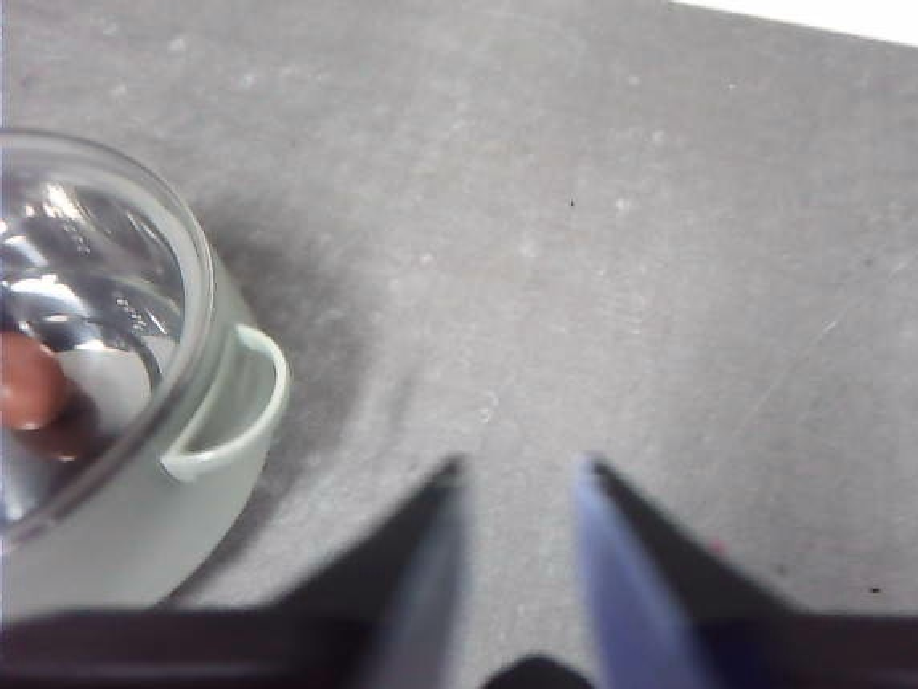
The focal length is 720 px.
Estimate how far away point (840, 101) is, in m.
0.638
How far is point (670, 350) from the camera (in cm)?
48.9
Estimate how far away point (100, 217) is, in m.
0.388
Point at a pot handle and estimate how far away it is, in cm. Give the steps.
Position in the image: (186, 463)
Edge pixels: (202, 475), (276, 343)
Span in pixels = sqrt((276 - 202)^2 + (475 - 343)^2) = 151 px
Real span: about 6.4 cm
Distance from the camera = focal length * real span / span in pixels = 720 * 6.4 / 151 = 30.5 cm
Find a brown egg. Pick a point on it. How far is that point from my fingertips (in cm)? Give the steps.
Where the fingertips would meet: pixel (525, 471), depth: about 13.4 cm
Brown egg: pixel (34, 383), depth: about 35.9 cm
Ahead = object depth - fingertip depth = 35.9 - 13.4 = 22.5 cm
Right of the fingertips: about -24.3 cm
Down from the fingertips: about -0.1 cm
Straight-line distance = sqrt(ahead^2 + right^2 + down^2) = sqrt(22.5^2 + (-24.3)^2 + (-0.1)^2) = 33.1 cm
